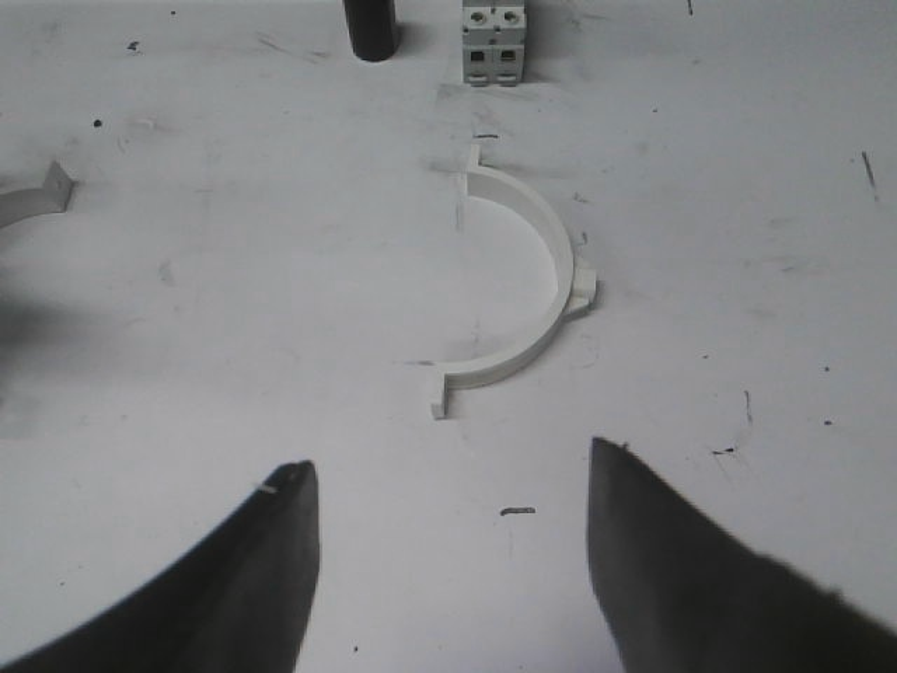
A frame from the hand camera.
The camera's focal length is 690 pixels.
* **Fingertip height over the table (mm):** 197
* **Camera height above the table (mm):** 316
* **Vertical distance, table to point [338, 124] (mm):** 0
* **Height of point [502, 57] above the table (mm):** 21
